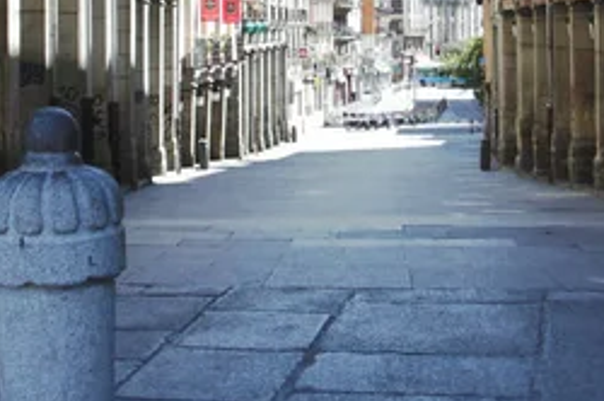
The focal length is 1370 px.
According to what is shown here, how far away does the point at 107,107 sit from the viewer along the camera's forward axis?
25.1 metres

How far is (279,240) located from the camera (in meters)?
11.3

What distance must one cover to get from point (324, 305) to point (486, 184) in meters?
19.6

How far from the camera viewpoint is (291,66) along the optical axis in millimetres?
74536

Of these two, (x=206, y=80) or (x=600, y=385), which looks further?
(x=206, y=80)

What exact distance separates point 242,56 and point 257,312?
44907mm

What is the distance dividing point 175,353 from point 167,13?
98.5 ft

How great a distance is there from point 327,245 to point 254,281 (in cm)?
186

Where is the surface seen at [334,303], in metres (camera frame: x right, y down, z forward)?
(0.20, 0.62, 8.24)

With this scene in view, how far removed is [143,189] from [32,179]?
2317 cm

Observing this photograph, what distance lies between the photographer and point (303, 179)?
29999 mm

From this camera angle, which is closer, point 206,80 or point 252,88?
point 206,80

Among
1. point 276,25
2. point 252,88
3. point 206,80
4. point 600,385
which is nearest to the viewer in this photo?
point 600,385

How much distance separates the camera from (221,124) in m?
49.3

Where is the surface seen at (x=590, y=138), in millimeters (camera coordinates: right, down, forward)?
(5678, -1213, 26683)

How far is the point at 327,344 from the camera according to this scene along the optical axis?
706 centimetres

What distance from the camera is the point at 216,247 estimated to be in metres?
11.0

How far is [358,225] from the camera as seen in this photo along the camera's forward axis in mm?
13089

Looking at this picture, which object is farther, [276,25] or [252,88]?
[276,25]

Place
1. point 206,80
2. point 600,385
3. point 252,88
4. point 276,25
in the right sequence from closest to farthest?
point 600,385
point 206,80
point 252,88
point 276,25

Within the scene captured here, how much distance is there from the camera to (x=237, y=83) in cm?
5156

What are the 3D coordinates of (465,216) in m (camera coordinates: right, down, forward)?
(1.92, 0.19, 16.06)

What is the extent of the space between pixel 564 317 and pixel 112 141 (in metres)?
18.1
